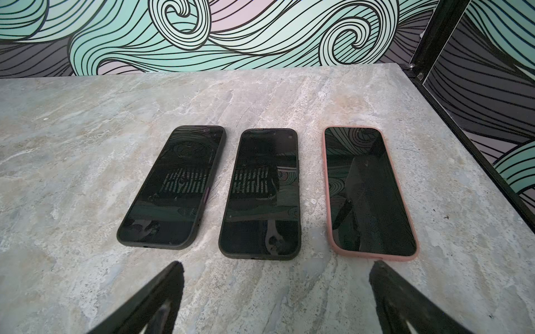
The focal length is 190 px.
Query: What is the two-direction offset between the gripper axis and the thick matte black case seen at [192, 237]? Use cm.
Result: 7.5 cm left and 4.7 cm down
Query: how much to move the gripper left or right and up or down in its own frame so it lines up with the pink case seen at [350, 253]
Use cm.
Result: 6.5 cm right and 4.8 cm down
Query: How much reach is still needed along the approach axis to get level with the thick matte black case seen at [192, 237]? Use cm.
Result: 6.6 cm
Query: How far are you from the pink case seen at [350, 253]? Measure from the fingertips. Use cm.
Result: 9.4 cm
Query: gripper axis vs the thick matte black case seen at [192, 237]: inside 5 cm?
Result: nope
